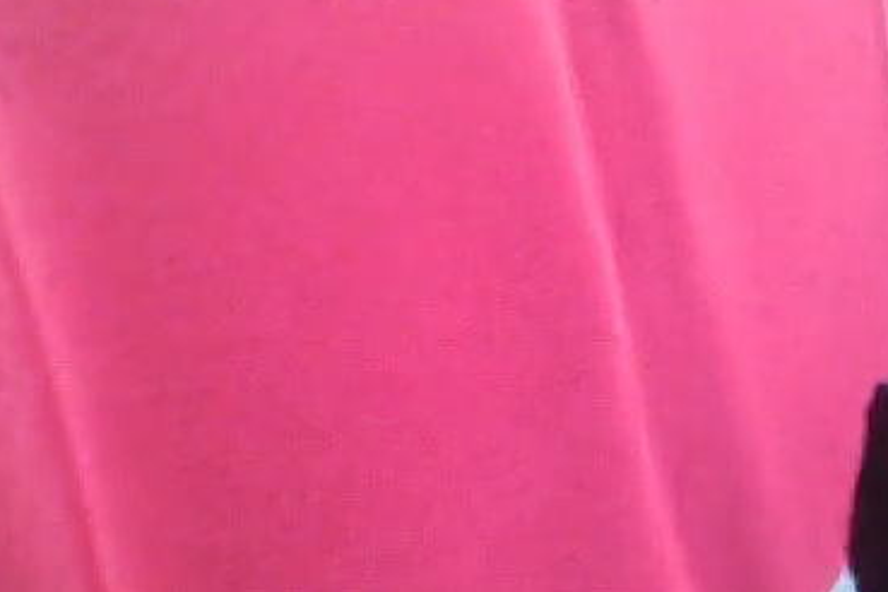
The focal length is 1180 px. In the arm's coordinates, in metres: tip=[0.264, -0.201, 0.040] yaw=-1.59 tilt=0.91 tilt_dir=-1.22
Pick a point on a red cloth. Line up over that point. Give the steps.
Red cloth: at (345, 128)
Where the gripper would land: (143, 377)
Offset right in the picture ≈ 0.036 m
Offset up in the picture ≈ 0.030 m
Picture right, in the arm's axes = (cos(yaw), sin(yaw)) = (cos(-1.59), sin(-1.59)) = (-0.019, -1.000)
Picture up, in the arm's axes = (-sin(yaw), cos(yaw)) = (1.000, -0.019)
Move = offset right × picture right + offset up × picture up = 0.036 × (-0.019, -1.000) + 0.030 × (1.000, -0.019) = (0.029, -0.037) m
Target = tip + move = (0.264, -0.201) + (0.029, -0.037) = (0.293, -0.238) m
Length of the move = √(0.029² + (-0.037)²) = 0.047 m
Lined up before the move (within 0.02 m)? 0.047 ≥ 0.02, so no
